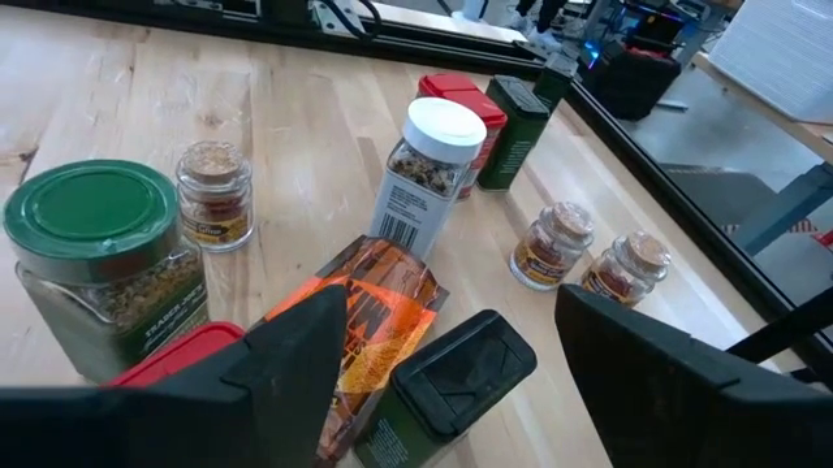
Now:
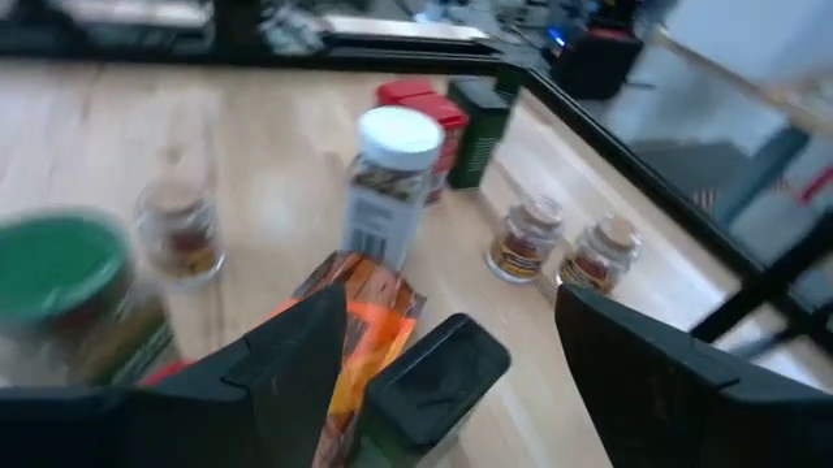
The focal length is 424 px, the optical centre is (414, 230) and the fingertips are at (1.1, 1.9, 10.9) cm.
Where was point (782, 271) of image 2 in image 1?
[816, 310]
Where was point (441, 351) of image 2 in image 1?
[469, 344]
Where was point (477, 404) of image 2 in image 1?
[501, 400]
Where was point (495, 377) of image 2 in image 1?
[521, 376]
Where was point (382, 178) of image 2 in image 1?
[420, 168]
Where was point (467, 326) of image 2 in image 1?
[497, 323]
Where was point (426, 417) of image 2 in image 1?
[450, 408]
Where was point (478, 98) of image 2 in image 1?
[520, 100]
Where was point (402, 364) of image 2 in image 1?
[431, 352]
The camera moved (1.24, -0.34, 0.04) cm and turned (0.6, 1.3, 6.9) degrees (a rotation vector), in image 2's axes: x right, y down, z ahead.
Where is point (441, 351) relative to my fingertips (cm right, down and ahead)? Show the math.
Match in image 1: (469, 344)
Lens distortion: small
Corrected for the turn = (469, 344) rotated by (-0.6, -1.3, -6.9) degrees = (473, 342)
Parallax in x = 473 − 441 = 32 px
Pixels from centre = 473 − 414 = 59 px
Depth = (focal length × move right − pixels from centre × move ahead) / parallax = (424 × 1.24 − 59 × 0.04) / 32 = (525.76 − 2.36) / 32 = 523.4 / 32 = 16.4 cm
Right of the camera = (x − centre x) × depth / focal length = (441 − 414) × 16.4 / 424 = 1.0 cm
Down from the camera = (y − centre y) × depth / focal length = (351 − 230) × 16.4 / 424 = 4.7 cm
From the fingertips = (right, down, depth) − fingertips = (1.0, 4.7, 16.4) − (1.1, 1.9, 10.9) = (-0.1, 2.8, 5.5) cm
Would the fingertips close on that exact spot? no
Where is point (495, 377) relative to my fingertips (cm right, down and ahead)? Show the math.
Match in image 1: (521, 376)
Lens distortion: small
Corrected for the turn = (521, 376) rotated by (-0.6, -1.3, -6.9) degrees = (528, 367)
Parallax in x = 528 − 495 = 33 px
Pixels from centre = 528 − 414 = 114 px
Depth = (focal length × move right − pixels from centre × move ahead) / parallax = (424 × 1.24 − 114 × 0.04) / 33 = (525.76 − 4.56) / 33 = 521.2 / 33 = 15.8 cm
Right of the camera = (x − centre x) × depth / focal length = (495 − 414) × 15.8 / 424 = 3.0 cm
Down from the camera = (y − centre y) × depth / focal length = (377 − 230) × 15.8 / 424 = 5.5 cm
From the fingertips = (right, down, depth) − fingertips = (3.0, 5.5, 15.8) − (1.1, 1.9, 10.9) = (1.9, 3.6, 4.9) cm
Would the fingertips close on that exact spot? no
